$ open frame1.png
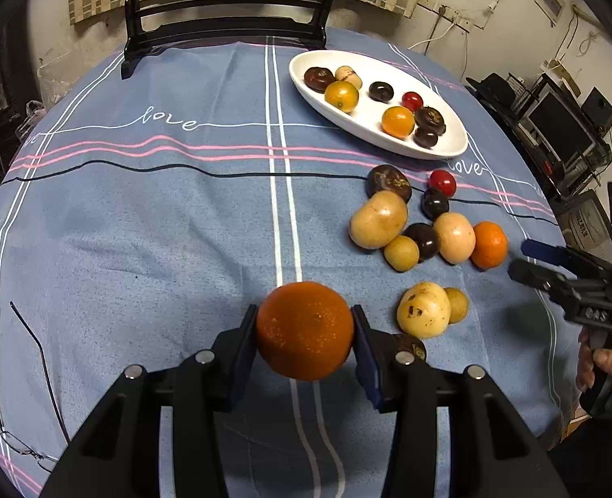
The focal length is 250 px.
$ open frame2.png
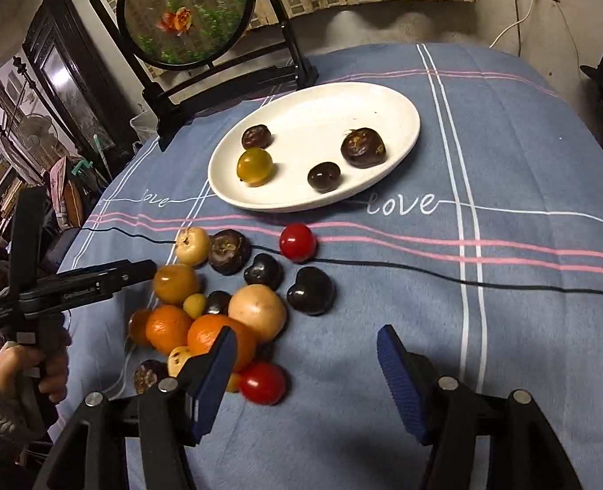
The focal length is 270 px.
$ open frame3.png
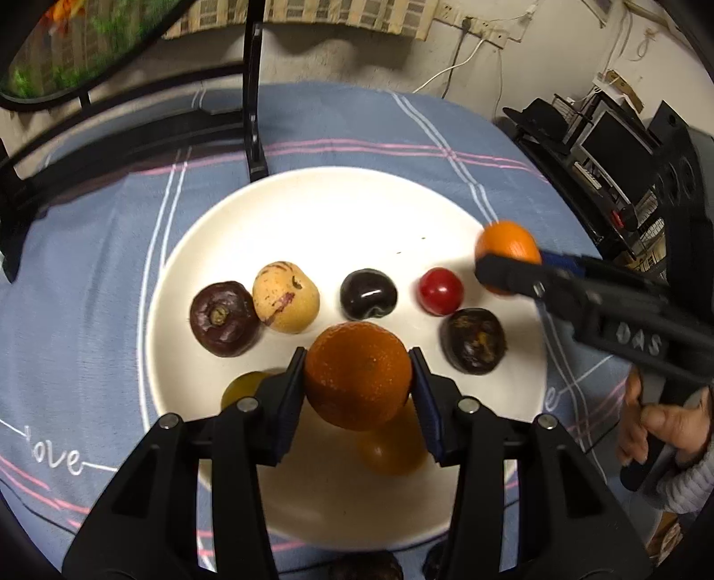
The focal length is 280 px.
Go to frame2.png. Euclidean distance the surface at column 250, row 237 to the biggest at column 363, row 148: 5.6 in
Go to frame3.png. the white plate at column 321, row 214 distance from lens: 8.1 in
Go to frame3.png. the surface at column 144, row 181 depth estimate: 8.2 in
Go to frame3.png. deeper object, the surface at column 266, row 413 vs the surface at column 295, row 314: the surface at column 295, row 314
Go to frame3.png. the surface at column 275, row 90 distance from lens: 12.9 in
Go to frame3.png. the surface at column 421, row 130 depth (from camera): 12.2 in
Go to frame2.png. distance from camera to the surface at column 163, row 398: 2.5 in
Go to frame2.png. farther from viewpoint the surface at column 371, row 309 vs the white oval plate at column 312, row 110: the white oval plate at column 312, row 110
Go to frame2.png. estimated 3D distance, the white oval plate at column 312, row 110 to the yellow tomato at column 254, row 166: 6.0 in
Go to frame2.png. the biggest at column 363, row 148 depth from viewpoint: 9.8 in
